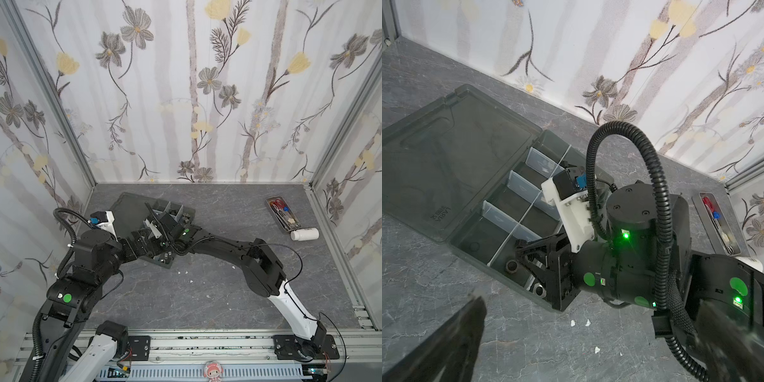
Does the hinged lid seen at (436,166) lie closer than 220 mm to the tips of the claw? No
